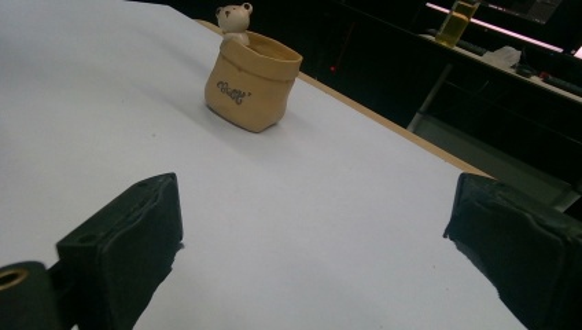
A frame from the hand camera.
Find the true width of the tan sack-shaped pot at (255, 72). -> Roughly 7.5 cm
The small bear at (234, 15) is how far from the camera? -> Roughly 25.7 cm
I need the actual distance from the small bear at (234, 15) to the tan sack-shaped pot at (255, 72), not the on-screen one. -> Roughly 5.1 cm
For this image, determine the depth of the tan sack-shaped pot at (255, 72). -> Roughly 26.6 cm
